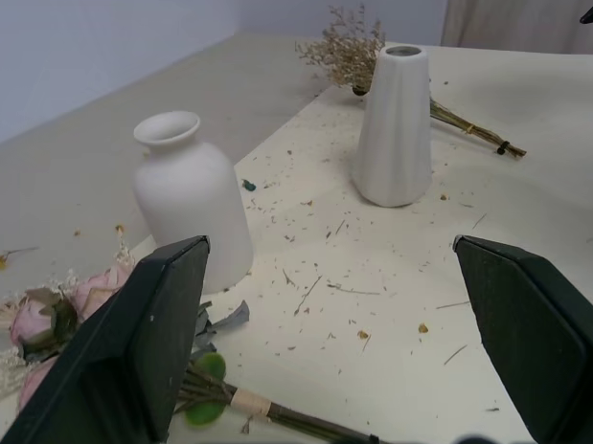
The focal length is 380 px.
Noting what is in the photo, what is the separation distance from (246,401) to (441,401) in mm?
127

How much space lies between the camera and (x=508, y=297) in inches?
3.12

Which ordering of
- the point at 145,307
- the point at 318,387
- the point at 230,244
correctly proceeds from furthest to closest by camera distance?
1. the point at 230,244
2. the point at 318,387
3. the point at 145,307

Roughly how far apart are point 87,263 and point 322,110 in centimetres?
38.6

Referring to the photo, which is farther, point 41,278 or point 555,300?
point 41,278

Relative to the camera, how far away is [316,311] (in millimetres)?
305

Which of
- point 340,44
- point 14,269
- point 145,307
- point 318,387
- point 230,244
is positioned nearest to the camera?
point 145,307

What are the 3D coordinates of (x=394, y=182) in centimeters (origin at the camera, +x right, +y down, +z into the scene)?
(9.4, -3.8, 36.2)

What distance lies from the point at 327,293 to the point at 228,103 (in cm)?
43.6

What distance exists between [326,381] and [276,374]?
0.036 metres

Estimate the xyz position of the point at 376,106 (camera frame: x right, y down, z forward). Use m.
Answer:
(0.070, -0.101, 0.330)

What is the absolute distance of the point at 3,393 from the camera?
0.914 feet

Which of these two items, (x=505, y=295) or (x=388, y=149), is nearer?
(x=505, y=295)

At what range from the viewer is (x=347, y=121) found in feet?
1.787

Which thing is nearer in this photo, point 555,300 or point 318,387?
point 555,300

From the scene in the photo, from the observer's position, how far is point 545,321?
6.8 centimetres

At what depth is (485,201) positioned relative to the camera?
1.251ft

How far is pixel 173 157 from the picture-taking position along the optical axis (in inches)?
10.18

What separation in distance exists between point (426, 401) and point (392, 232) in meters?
0.161

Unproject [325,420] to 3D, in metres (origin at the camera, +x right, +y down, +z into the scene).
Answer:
(0.019, 0.128, 0.241)

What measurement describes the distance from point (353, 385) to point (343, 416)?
22mm

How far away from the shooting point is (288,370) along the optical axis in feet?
0.884

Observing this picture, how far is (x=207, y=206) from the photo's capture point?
0.277m
